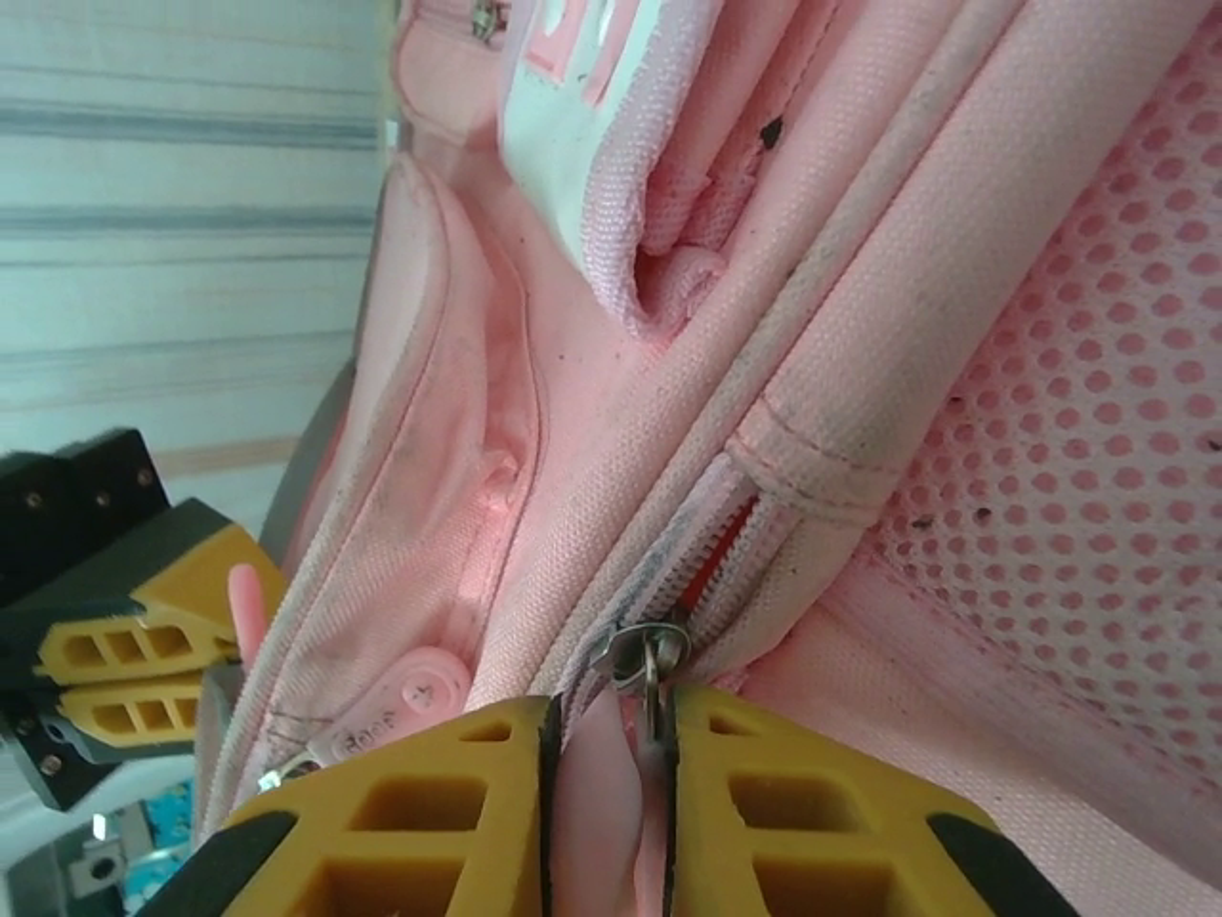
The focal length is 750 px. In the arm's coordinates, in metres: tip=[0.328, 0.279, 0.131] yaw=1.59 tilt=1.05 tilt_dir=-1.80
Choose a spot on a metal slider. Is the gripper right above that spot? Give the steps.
Metal slider: pixel (653, 650)
Where the gripper would land: (843, 659)
Error right in the image ≈ 0.002 m
Error up in the image ≈ 0.012 m
Image right, in the arm's axes = (cos(yaw), sin(yaw)) = (cos(1.59), sin(1.59)) = (-0.019, 1.000)
Image up, in the arm's axes = (-sin(yaw), cos(yaw)) = (-1.000, -0.019)
Move = error right × image right + error up × image up = 0.002 × (-0.019, 1.000) + 0.012 × (-1.000, -0.019) = (-0.012, 0.002) m
Goal = tip + move = (0.328, 0.279) + (-0.012, 0.002) = (0.316, 0.281) m
Distance to move = √((-0.012)² + 0.002²) = 0.012 m
Lined up (within 0.02 m)? 0.012 < 0.02, so yes
